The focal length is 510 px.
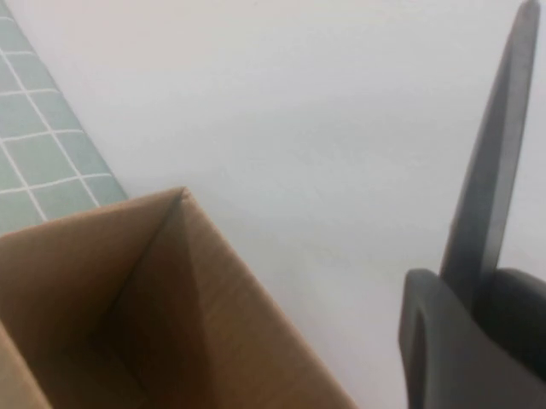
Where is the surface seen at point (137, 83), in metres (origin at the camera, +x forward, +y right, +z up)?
(0.442, -0.110, 0.109)

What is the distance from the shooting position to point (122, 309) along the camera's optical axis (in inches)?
12.05

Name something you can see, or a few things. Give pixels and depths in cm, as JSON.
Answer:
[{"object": "scissors", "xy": [490, 179], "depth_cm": 10.9}]

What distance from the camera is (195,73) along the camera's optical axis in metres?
0.42

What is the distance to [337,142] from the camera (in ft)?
1.19

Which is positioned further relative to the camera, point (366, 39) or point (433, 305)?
point (366, 39)

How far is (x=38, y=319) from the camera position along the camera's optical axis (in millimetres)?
251

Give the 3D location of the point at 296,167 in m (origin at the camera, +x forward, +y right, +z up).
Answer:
(0.375, 0.022, 0.032)

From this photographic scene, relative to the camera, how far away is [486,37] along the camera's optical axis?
32.2 cm

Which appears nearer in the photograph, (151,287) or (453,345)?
(453,345)

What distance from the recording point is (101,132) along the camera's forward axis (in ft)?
1.50

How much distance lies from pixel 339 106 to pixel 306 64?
4.1 centimetres

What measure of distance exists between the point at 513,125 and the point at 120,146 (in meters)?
0.39

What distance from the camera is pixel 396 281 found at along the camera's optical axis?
1.124 ft

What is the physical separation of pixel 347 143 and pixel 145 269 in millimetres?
165

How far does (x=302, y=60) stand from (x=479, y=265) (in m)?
0.29

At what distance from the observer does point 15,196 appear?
1.197ft
